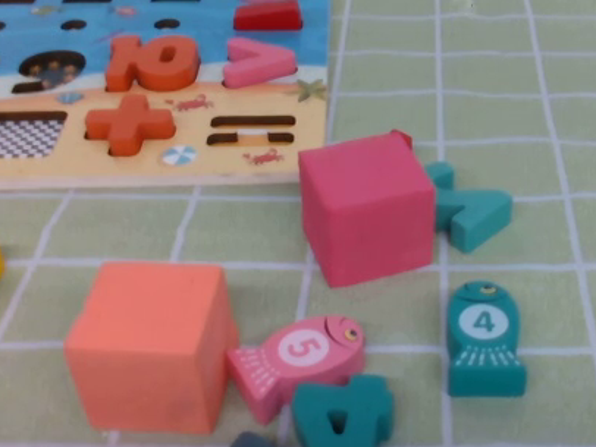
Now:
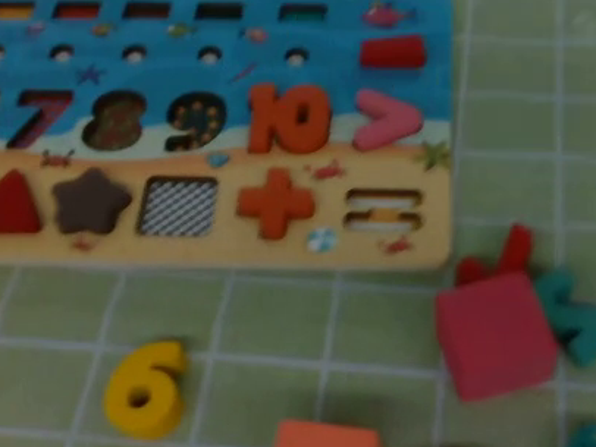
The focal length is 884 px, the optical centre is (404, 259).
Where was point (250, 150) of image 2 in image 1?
[107, 88]
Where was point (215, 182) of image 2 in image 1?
[64, 116]
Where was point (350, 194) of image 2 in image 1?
[216, 121]
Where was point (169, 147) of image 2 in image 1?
[17, 90]
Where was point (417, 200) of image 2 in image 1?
[289, 123]
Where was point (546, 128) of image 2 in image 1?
[425, 73]
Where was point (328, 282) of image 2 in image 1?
[183, 193]
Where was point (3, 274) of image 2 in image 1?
out of view
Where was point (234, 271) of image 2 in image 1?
[75, 188]
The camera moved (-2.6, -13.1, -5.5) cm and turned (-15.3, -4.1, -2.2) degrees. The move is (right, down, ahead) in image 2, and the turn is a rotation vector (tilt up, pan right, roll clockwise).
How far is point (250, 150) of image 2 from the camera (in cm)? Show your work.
Same point in image 1: (107, 88)
Lens distortion: small
Corrected for the turn = (107, 88) rotated by (15.3, 4.1, 2.2) degrees = (164, -181)
Disparity in y = -181 − 150 = -331 px
Pixels from centre = -181 − 259 = -440 px
Depth = (focal length × move down − pixels from centre × move ahead) ÷ disparity = (884 × (-13.1) − (-440) × (-5.5)) ÷ (-331) = (-11580.4 − 2420) ÷ (-331) = -14000.4 ÷ (-331) = 42.3 cm
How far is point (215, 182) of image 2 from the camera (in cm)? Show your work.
Same point in image 1: (64, 116)
Lens distortion: small
Corrected for the turn = (64, 116) rotated by (15.3, 4.1, 2.2) degrees = (120, -149)
Disparity in y = -149 − 182 = -331 px
Pixels from centre = -149 − 259 = -408 px
Depth = (focal length × move down − pixels from centre × move ahead) ÷ disparity = (884 × (-13.1) − (-408) × (-5.5)) ÷ (-331) = (-11580.4 − 2244) ÷ (-331) = -13824.4 ÷ (-331) = 41.8 cm
